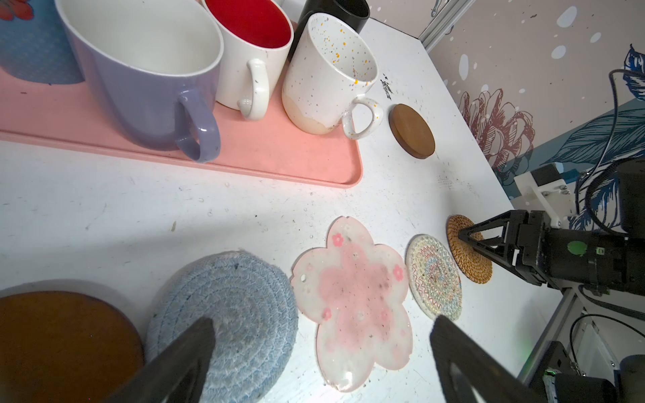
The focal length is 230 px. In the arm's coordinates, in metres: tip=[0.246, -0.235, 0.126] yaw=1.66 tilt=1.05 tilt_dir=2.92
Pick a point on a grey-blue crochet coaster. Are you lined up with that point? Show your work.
Grey-blue crochet coaster: pixel (237, 296)
Where the gripper would land if lowered vertically: (251, 329)
Offset right in the image ≈ -0.014 m
Offset up in the image ≈ 0.022 m
Image right, in the arm's axes = (cos(yaw), sin(yaw)) = (cos(1.66), sin(1.66)) = (-0.089, 0.996)
Image up, in the arm's axes = (-sin(yaw), cos(yaw)) = (-0.996, -0.089)
Move = offset right × image right + offset up × image up = -0.014 × (-0.089, 0.996) + 0.022 × (-0.996, -0.089) = (-0.021, -0.016) m
Goal = tip + move = (0.246, -0.235) + (-0.021, -0.016) = (0.225, -0.251) m
Distance to move = √((-0.021)² + (-0.016)²) = 0.026 m
Lined up (within 0.02 m)? 0.026 ≥ 0.02, so no
